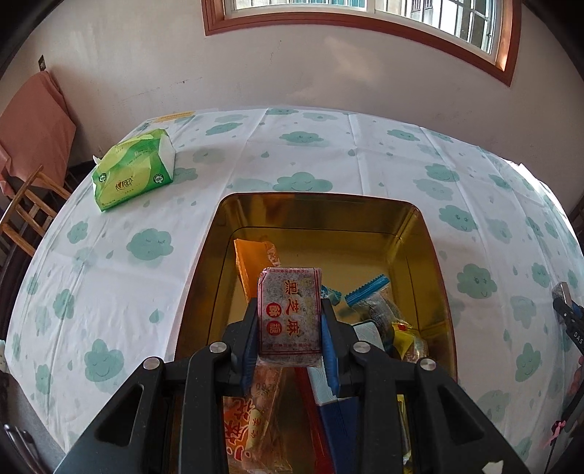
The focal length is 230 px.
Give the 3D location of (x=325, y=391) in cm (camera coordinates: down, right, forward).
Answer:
(8.8, 2.1, 11.7)

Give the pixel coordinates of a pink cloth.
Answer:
(34, 124)

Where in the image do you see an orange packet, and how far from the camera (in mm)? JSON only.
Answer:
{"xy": [252, 261], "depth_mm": 151}

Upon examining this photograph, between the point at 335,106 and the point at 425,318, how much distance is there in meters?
1.072

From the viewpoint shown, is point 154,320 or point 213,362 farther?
point 154,320

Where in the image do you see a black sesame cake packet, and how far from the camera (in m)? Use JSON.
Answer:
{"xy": [290, 314], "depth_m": 0.101}

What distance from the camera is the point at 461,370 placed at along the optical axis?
13.5cm

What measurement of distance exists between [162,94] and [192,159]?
1145 mm

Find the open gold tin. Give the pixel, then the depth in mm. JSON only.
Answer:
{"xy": [314, 211], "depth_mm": 198}

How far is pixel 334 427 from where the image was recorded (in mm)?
102

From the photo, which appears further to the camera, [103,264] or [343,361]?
[103,264]

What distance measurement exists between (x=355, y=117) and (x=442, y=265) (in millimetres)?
337

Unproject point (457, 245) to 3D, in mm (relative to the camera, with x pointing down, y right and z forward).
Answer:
(-3, 194, 210)

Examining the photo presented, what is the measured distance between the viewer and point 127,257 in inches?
8.29

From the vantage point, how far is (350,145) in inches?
12.46

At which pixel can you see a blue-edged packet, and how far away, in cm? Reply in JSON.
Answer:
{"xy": [368, 291], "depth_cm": 16.3}

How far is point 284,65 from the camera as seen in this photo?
0.788 m

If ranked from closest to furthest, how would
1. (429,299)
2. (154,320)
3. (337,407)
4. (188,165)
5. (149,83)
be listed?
1. (337,407)
2. (429,299)
3. (154,320)
4. (188,165)
5. (149,83)

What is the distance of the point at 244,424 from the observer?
0.095 m

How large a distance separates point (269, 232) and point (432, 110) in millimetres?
1130

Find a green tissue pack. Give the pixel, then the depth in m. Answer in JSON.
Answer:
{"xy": [133, 169], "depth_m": 0.238}

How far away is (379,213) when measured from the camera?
19.1cm

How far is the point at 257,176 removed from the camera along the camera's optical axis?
0.276m
